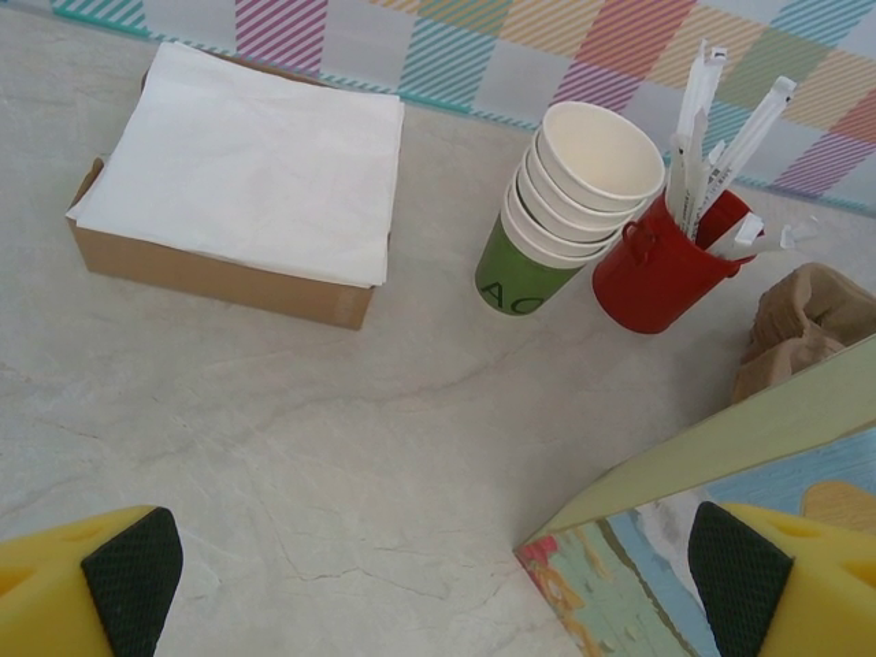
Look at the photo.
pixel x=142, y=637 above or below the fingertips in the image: below
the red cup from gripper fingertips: 16 inches
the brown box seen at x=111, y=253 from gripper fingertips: 14 inches
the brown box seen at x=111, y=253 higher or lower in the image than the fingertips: higher
